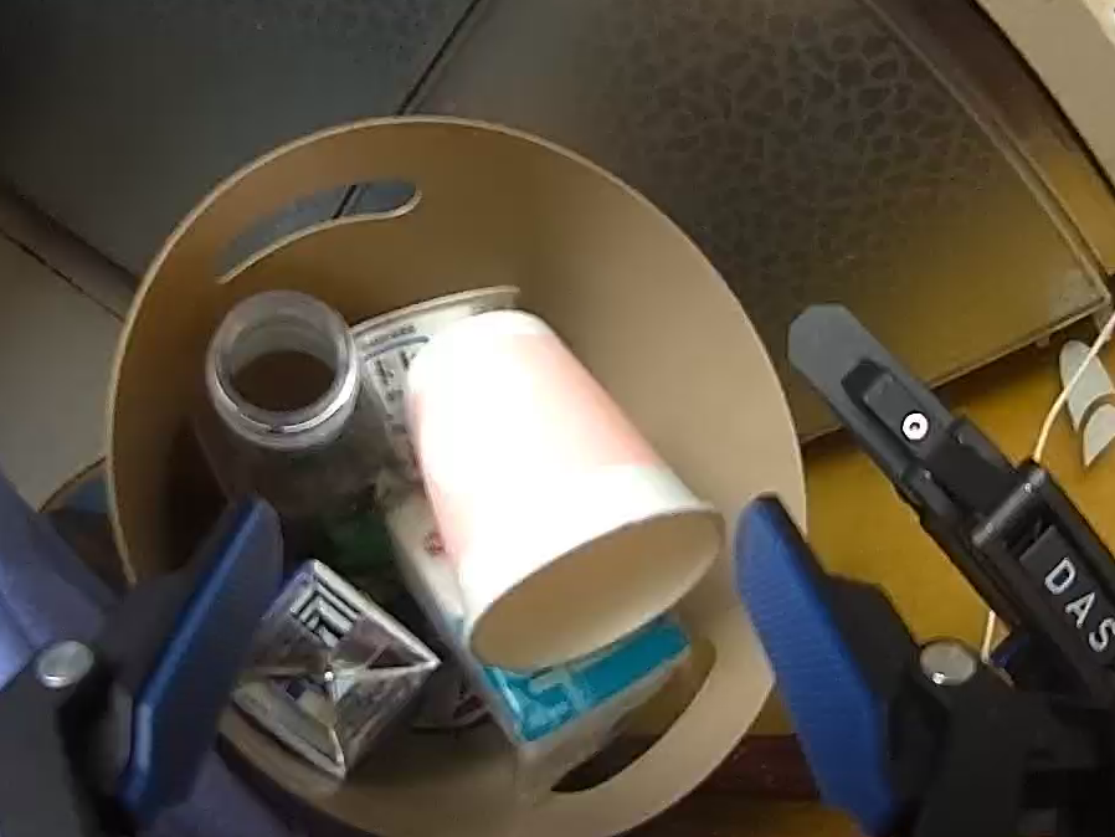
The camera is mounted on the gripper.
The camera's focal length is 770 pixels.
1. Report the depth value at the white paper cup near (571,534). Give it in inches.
Approx. 6.4 in
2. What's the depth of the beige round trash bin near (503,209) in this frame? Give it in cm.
Approx. 26.7 cm
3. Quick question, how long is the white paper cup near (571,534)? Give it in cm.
Approx. 9.2 cm
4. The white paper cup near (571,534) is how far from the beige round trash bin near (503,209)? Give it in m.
Approx. 0.137 m
